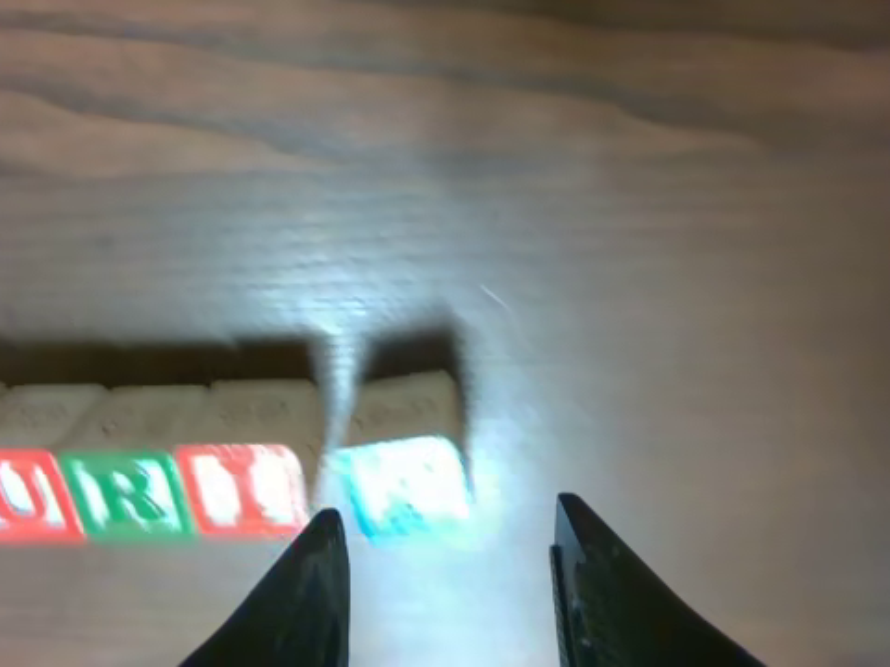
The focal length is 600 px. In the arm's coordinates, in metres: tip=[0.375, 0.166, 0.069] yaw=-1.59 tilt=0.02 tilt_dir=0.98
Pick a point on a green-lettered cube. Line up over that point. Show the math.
Green-lettered cube: pixel (125, 482)
Going straight down, the gripper lands at: (439, 341)
Offset right in the image ≈ -0.080 m
Offset up in the image ≈ -0.027 m
Image right, in the arm's axes = (cos(yaw), sin(yaw)) = (cos(-1.59), sin(-1.59)) = (-0.019, -1.000)
Image up, in the arm's axes = (-sin(yaw), cos(yaw)) = (1.000, -0.019)
Move = offset right × image right + offset up × image up = -0.080 × (-0.019, -1.000) + (-0.027) × (1.000, -0.019) = (-0.025, 0.081) m
New position = tip + move = (0.375, 0.166) + (-0.025, 0.081) = (0.350, 0.247) m
Length of the move = √((-0.025)² + 0.081²) = 0.085 m
Lined up already (within 0.02 m)? 0.085 ≥ 0.02, so no
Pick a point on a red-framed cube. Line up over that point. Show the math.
Red-framed cube: pixel (8, 480)
Going straight down, the gripper lands at: (439, 341)
Offset right in the image ≈ -0.110 m
Offset up in the image ≈ -0.027 m
Image right, in the arm's axes = (cos(yaw), sin(yaw)) = (cos(-1.59), sin(-1.59)) = (-0.019, -1.000)
Image up, in the arm's axes = (-sin(yaw), cos(yaw)) = (1.000, -0.019)
Move = offset right × image right + offset up × image up = -0.110 × (-0.019, -1.000) + (-0.027) × (1.000, -0.019) = (-0.025, 0.111) m
New position = tip + move = (0.375, 0.166) + (-0.025, 0.111) = (0.350, 0.277) m
Length of the move = √((-0.025)² + 0.111²) = 0.114 m
Lined up already (within 0.02 m)? 0.114 ≥ 0.02, so no
